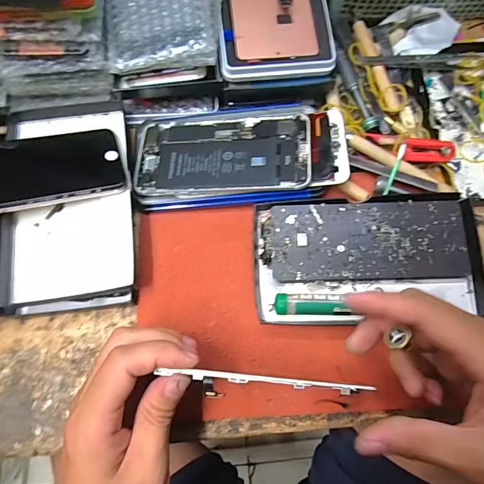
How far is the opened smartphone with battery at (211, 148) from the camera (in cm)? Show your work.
Opposite edges: (135, 160), (311, 149)
True span ≈ 15.8 cm
Apparent span = √((311 - 135)² + (160 - 149)²) = 176 px
Focal length ≈ 370 px
Distance from the camera = focal length · true span / apparent span = 370 · 15.8 / 176 = 33.2 cm
